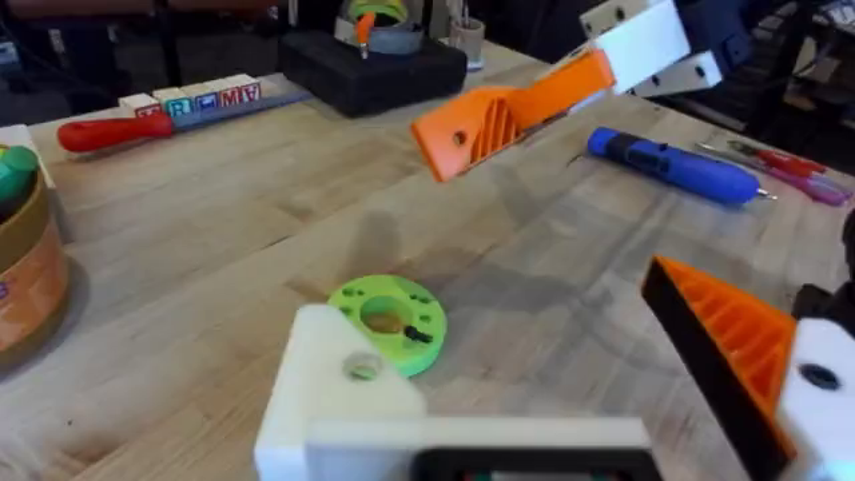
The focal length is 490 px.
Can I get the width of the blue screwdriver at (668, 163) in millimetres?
About 44 mm.
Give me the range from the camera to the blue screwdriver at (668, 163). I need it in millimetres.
About 604 mm.
